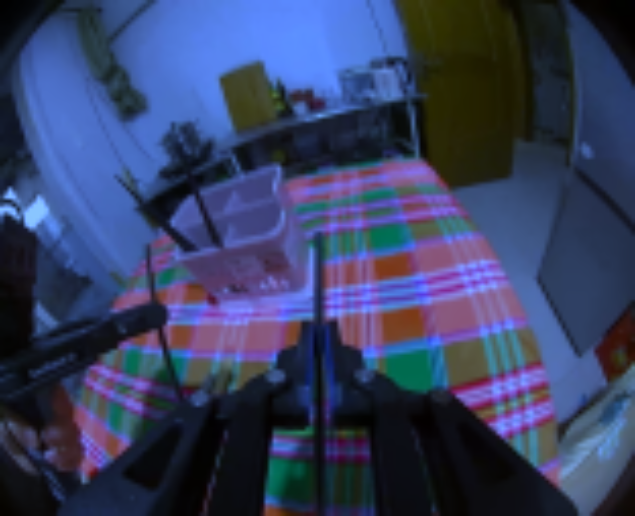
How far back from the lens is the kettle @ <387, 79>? Approx. 92.8 cm
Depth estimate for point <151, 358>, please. Approx. 30.1 cm
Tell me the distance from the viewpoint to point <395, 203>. Approx. 36.8 cm
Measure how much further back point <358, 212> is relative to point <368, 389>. Approx. 30.7 cm
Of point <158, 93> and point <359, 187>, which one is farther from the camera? Point <158, 93>
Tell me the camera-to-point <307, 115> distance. Approx. 115.8 cm
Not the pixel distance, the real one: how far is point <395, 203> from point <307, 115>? Approx. 108.9 cm
